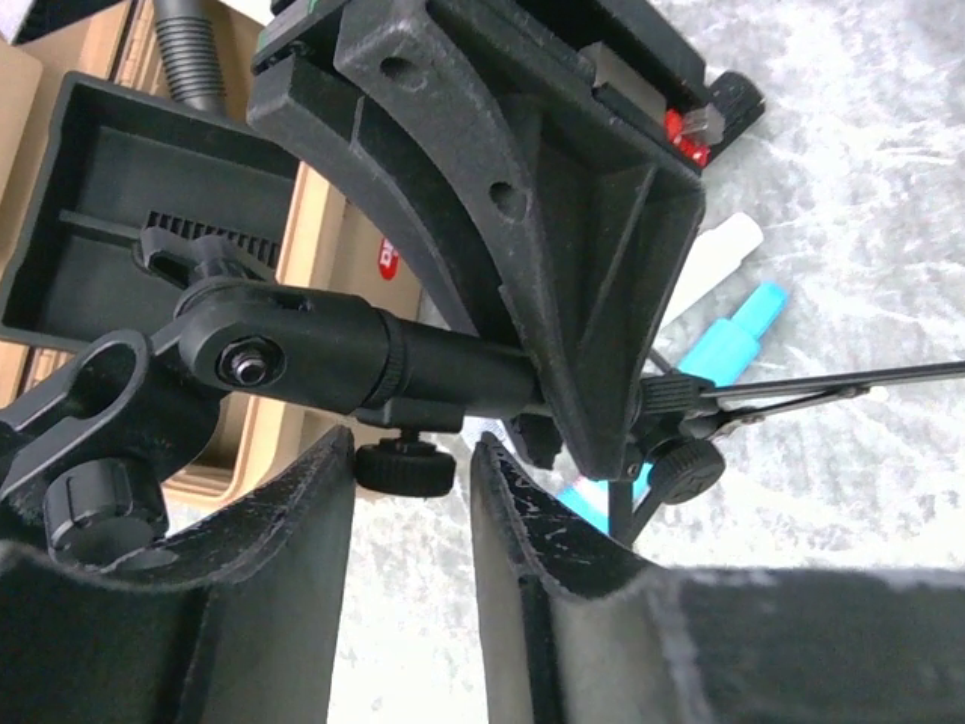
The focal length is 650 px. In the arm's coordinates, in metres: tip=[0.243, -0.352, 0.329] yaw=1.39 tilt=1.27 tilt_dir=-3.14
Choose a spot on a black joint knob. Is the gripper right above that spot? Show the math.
Black joint knob: pixel (103, 501)
Where the gripper would land: (415, 442)
Gap right in the image ≈ -0.018 m
Gap up in the image ≈ -0.020 m
Image right, in the arm's axes = (cos(yaw), sin(yaw)) = (cos(1.39), sin(1.39)) = (0.180, 0.984)
Image up, in the arm's axes = (-sin(yaw), cos(yaw)) = (-0.984, 0.180)
Move = gap right × image right + gap up × image up = -0.018 × (0.180, 0.984) + (-0.020) × (-0.984, 0.180) = (0.016, -0.021) m
New position = tip + move = (0.243, -0.352) + (0.016, -0.021) = (0.259, -0.373) m
Distance to move = √(0.016² + (-0.021)²) = 0.026 m
Lined up (within 0.02 m)? 0.026 ≥ 0.02, so no
